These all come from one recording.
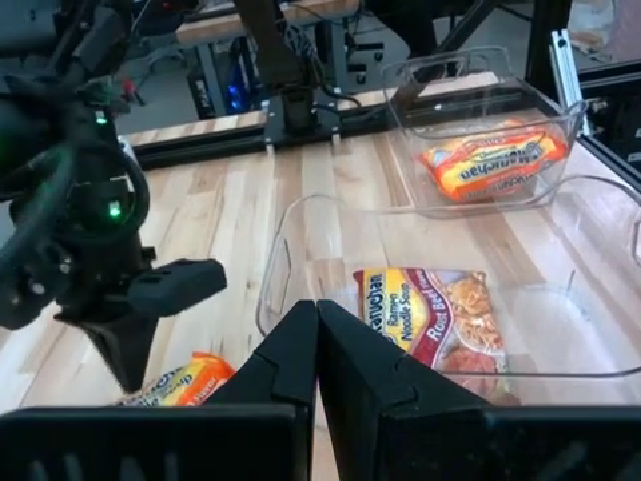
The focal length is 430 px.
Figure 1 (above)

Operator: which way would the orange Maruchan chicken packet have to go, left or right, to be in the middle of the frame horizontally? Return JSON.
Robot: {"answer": "left"}
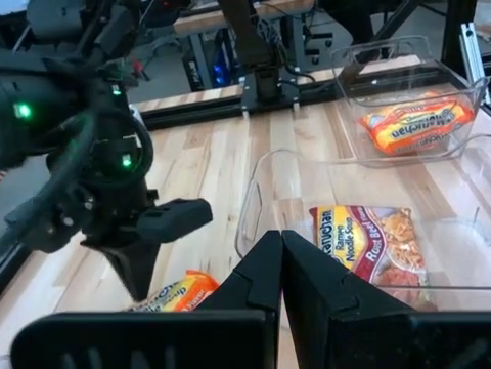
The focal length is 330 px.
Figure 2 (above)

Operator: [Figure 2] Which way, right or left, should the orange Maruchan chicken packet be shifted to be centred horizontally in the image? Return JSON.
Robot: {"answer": "left"}
